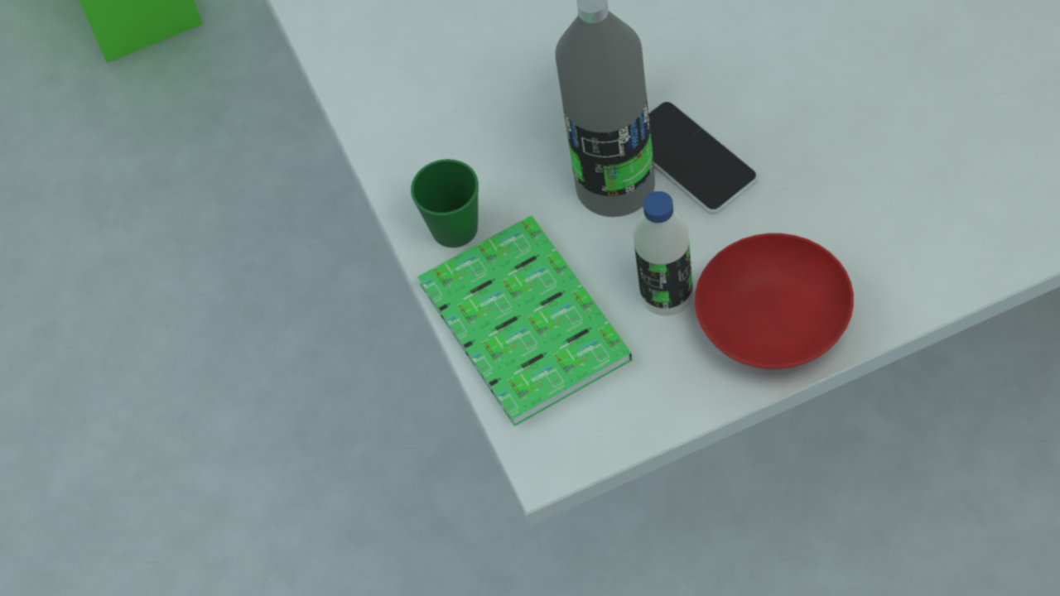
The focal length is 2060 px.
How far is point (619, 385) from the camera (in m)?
2.140
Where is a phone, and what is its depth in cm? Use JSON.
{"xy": [696, 160], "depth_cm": 227.1}
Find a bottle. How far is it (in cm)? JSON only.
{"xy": [662, 257], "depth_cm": 208.2}
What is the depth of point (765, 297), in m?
2.172
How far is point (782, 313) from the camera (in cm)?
216.0
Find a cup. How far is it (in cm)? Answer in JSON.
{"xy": [448, 201], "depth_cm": 226.6}
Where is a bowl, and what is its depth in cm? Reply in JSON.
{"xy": [774, 300], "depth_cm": 216.9}
